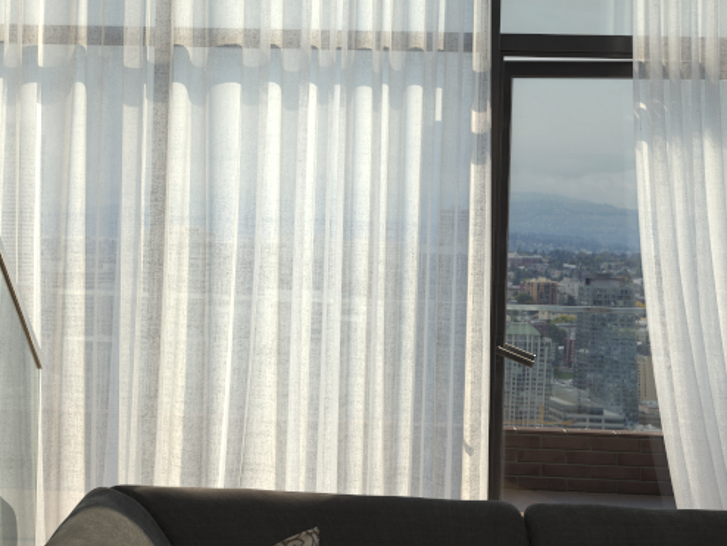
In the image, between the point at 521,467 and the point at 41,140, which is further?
the point at 521,467

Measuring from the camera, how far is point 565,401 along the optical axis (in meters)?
5.01

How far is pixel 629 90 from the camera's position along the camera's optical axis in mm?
4913

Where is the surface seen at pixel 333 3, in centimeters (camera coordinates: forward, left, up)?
(447, 10, 93)

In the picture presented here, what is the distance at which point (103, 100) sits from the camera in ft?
14.9

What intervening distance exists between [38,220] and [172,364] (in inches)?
27.3

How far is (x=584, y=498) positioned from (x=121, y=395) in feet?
5.85

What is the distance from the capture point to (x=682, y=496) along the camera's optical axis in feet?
14.2

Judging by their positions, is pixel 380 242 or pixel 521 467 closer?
pixel 380 242

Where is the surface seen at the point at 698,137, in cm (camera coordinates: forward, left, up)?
(445, -111, 45)

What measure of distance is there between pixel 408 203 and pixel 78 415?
4.59 ft

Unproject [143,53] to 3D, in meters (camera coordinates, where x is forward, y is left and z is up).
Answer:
(4.56, 0.78, 0.78)

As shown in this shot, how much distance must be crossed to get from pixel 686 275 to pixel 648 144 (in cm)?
46

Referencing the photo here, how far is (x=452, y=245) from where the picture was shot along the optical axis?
450cm

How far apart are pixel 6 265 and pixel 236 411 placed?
6.36 feet

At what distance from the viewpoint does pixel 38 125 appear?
175 inches

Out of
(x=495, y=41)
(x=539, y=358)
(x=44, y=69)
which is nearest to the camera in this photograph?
(x=44, y=69)

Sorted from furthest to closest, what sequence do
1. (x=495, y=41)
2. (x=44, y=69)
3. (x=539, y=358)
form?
(x=539, y=358) > (x=495, y=41) > (x=44, y=69)

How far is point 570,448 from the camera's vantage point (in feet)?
16.5

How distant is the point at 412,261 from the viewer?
4.66 m

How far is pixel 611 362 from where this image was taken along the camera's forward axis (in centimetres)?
498

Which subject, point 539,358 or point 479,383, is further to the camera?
point 539,358

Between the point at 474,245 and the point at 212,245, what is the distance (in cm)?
91
